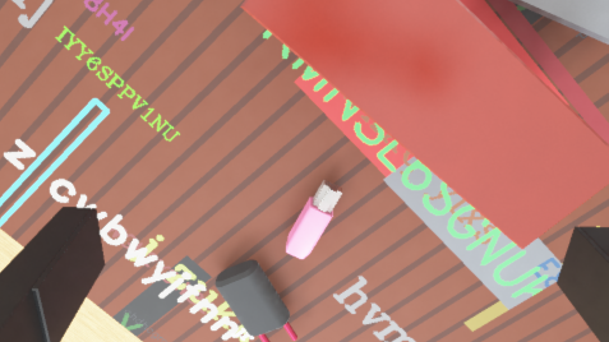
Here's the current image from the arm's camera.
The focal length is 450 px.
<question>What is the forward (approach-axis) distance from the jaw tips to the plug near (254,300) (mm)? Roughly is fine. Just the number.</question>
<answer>133</answer>
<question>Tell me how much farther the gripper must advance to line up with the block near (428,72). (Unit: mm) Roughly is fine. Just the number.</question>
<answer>73</answer>
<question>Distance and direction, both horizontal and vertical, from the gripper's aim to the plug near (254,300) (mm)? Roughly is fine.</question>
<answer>32 to the left, 146 down</answer>
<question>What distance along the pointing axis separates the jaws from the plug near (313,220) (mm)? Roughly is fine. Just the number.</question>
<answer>137</answer>
